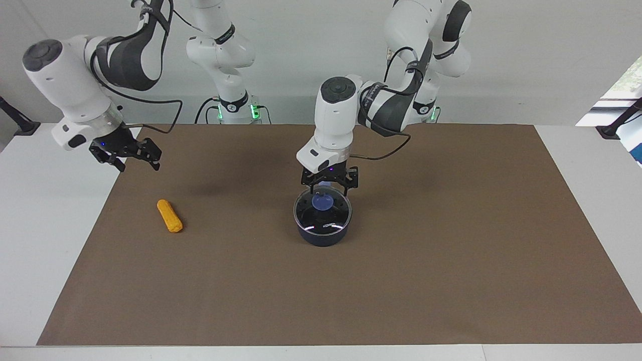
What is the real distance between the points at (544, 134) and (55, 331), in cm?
172.2
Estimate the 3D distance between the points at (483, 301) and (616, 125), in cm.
98.5
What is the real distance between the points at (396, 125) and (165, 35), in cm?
53.6
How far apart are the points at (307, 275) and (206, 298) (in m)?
0.281
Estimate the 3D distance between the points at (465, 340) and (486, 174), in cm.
57.6
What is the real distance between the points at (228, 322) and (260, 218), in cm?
31.1
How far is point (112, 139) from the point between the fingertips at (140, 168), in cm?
15.7
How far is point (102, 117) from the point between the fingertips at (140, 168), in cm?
21.6
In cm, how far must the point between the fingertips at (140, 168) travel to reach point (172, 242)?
25.2
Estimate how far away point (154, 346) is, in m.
0.772
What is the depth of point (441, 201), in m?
1.026
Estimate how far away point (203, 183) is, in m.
1.069
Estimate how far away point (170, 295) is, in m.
0.842
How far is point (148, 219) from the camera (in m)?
0.976
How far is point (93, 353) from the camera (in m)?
0.762
